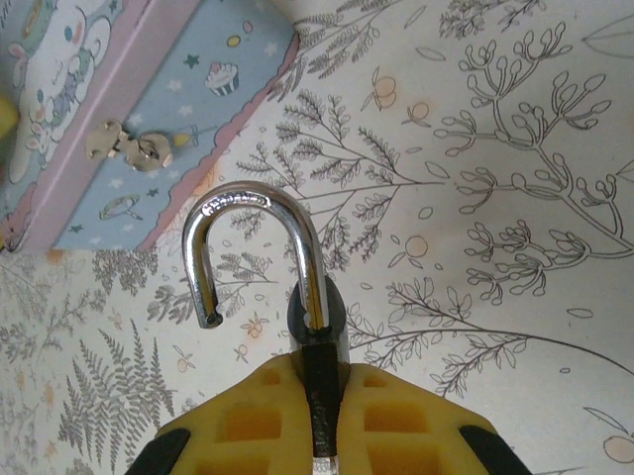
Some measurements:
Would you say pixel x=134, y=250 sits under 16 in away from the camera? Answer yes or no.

Yes

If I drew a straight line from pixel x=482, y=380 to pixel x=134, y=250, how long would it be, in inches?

Approximately 8.3 in

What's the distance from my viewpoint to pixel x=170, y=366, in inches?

Approximately 9.3 in

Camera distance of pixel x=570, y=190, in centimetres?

Approximately 12.7 cm

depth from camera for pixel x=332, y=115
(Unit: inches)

Approximately 7.1 in

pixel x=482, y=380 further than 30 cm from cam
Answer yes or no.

No

